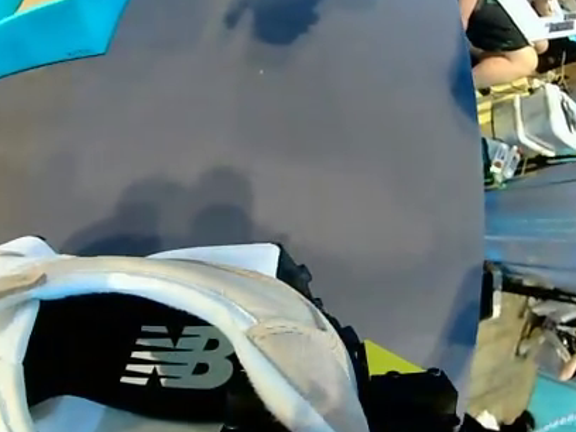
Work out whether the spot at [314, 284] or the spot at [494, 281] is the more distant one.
The spot at [494, 281].

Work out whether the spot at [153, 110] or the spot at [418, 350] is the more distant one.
The spot at [418, 350].

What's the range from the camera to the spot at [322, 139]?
39.4 centimeters.

